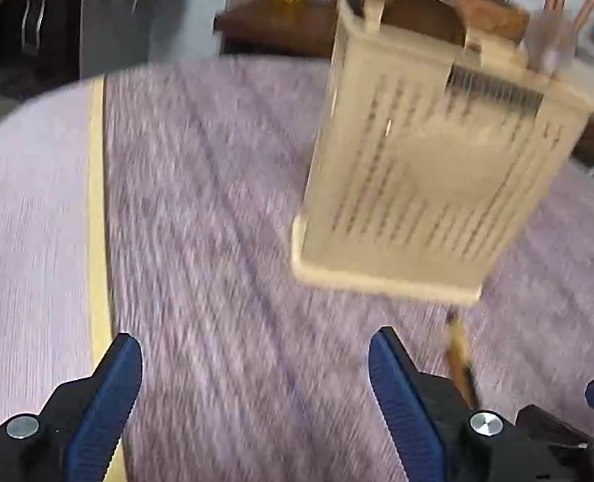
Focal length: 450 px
What's the difference between how far pixel 266,10 is and how far pixel 94,178 is from the camera?
(A) 52.3 cm
(B) 81.3 cm
-> A
What's the camera depth reading for pixel 253,436?
(A) 60.9 cm
(B) 19.2 cm
(C) 34.2 cm
-> B
Between pixel 506,200 and pixel 94,178, what's the distance?
(A) 14.6 cm
(B) 27.1 cm
-> B
